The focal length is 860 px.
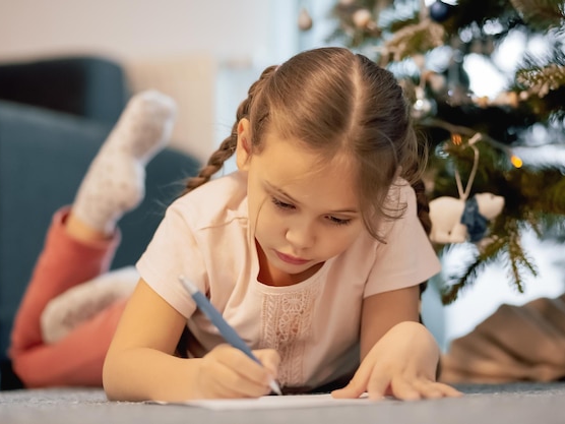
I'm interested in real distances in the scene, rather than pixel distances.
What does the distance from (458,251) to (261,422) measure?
1.40 meters

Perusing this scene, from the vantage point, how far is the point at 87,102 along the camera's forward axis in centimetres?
196

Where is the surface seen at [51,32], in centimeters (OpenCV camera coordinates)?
(-62, -48, 231)

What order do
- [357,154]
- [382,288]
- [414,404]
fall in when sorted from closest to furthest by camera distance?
1. [414,404]
2. [357,154]
3. [382,288]

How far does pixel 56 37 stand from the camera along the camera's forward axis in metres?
2.31

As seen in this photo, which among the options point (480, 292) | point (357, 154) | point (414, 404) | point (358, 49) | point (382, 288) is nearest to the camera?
point (414, 404)

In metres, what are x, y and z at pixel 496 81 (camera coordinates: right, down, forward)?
(0.30, -0.18, 1.20)

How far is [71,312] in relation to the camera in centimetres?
128

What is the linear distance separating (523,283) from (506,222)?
86 mm

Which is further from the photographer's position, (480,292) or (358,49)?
(480,292)

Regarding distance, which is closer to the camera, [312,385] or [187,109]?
[312,385]

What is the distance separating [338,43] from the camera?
4.60 feet

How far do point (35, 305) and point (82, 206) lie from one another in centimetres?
17

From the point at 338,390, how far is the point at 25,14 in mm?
1910

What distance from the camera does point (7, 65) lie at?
6.77 ft

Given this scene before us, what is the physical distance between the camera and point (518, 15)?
108cm

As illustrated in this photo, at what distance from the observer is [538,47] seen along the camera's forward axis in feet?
4.18

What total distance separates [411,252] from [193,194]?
0.23 m

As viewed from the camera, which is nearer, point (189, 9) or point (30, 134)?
point (30, 134)

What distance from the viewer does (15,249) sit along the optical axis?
1543mm

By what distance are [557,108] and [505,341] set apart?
0.30 meters

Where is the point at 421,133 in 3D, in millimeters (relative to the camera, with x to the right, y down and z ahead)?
(167, -94, 1030)

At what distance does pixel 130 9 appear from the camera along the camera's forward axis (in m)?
2.22
